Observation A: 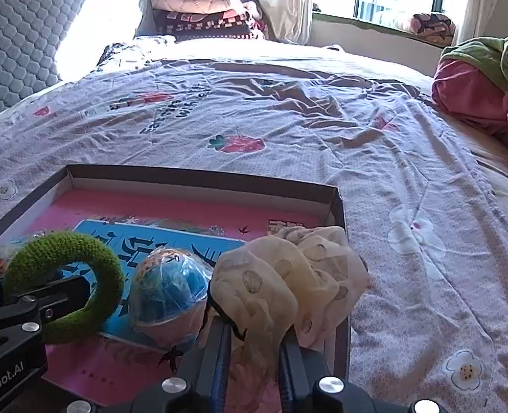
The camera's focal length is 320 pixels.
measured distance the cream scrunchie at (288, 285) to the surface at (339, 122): 18 in.
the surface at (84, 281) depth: 6 in.
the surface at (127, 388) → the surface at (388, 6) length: 145 in.
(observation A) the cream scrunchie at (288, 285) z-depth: 4 in.
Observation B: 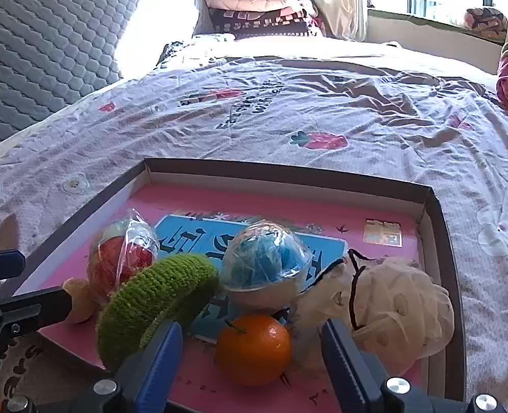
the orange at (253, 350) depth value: 5 in.
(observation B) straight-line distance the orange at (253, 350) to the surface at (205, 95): 21 in.
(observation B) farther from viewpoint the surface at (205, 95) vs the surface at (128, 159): The surface at (205, 95).
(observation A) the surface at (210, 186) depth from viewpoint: 12 in.
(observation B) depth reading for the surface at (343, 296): 6 in.
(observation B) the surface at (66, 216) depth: 12 in.
